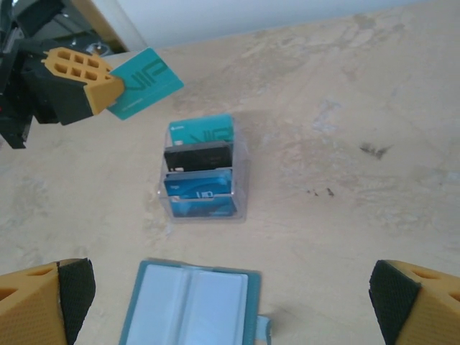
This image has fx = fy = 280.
Given a 10 mm finger opening, is the thin credit card seen at (216,127) too wide? Yes or no?
Yes.

As the camera sees it, how much left or right, up or down, and forward or back does the teal credit card seen at (149,80) need to travel to get to the thin credit card seen at (216,127)?
Right: 62 mm, down: 32 mm, forward: 87 mm.

